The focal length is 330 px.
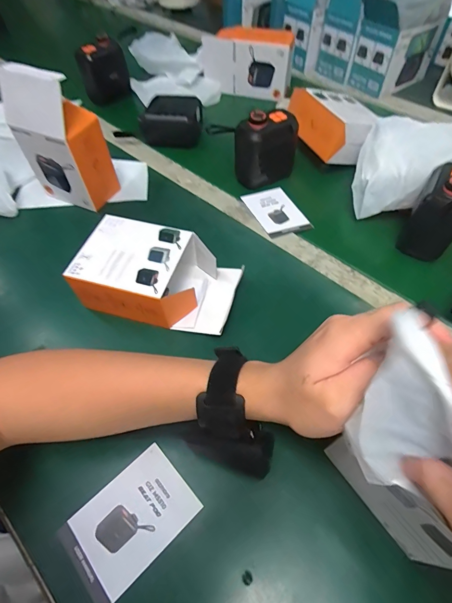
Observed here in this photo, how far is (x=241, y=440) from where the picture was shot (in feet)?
0.844

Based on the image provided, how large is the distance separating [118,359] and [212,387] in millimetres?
83

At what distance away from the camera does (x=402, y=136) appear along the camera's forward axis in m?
0.443

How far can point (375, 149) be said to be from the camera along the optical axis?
458 mm

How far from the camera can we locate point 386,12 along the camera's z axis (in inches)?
22.75

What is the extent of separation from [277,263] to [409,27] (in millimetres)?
524

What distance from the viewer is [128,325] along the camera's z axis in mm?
394

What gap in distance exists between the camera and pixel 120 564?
26.0 centimetres

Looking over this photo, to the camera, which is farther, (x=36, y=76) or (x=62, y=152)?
(x=62, y=152)

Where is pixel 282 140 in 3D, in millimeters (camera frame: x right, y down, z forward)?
(82, -234, 480)

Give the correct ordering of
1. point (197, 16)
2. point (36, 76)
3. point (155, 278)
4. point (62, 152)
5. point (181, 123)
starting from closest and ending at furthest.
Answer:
point (155, 278) → point (36, 76) → point (62, 152) → point (181, 123) → point (197, 16)

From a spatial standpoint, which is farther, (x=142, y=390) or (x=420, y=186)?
(x=420, y=186)

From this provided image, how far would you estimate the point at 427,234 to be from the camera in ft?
1.348

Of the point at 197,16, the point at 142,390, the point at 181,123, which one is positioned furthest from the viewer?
the point at 197,16

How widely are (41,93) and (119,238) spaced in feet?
0.722

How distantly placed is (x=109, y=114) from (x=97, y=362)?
664 mm

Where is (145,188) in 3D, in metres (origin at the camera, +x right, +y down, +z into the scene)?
(-0.128, -0.182, 0.532)

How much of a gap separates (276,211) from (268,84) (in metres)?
0.353

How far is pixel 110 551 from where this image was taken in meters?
0.265

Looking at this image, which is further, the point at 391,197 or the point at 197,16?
the point at 197,16

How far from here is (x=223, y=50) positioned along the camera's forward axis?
65.5 cm

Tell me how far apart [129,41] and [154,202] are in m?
0.468

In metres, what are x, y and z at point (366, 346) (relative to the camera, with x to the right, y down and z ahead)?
(0.084, 0.027, 0.198)
